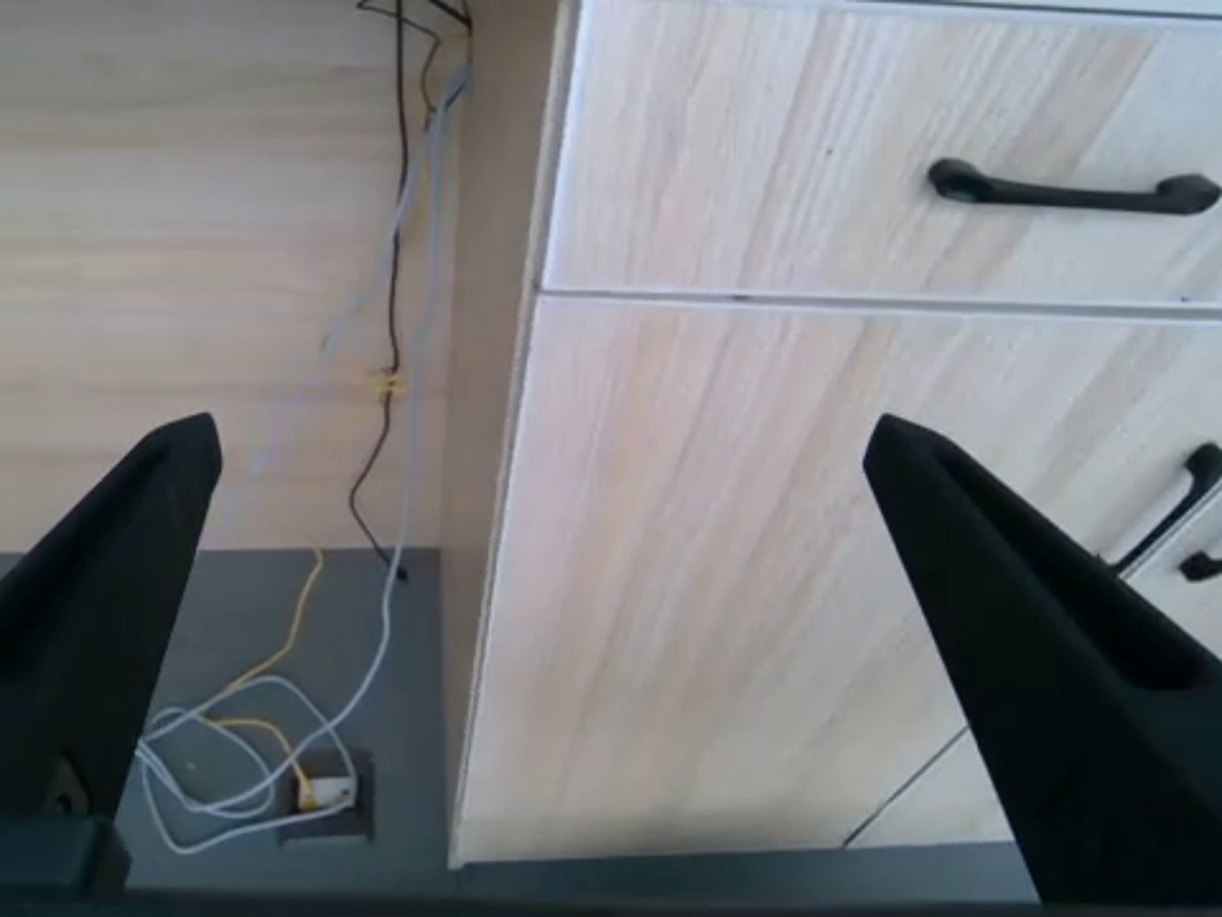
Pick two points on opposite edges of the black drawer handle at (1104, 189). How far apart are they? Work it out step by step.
Real size ≈ 11.1 cm
Opposite edges: (927, 178), (1217, 197)
Apparent size = √((1217 − 927)² + (197 − 178)²) = 291 px
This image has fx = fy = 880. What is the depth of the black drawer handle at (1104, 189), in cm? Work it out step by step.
Distance from the camera = focal length × real size ÷ apparent size = 880 × 11.1 ÷ 291 = 33.6 cm
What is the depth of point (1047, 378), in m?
0.418
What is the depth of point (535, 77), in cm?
33.8
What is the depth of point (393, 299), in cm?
96.6
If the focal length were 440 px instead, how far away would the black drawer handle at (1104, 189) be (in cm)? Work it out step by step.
Distance from the camera = focal length × real size ÷ apparent size = 440 × 11.1 ÷ 291 = 16.8 cm
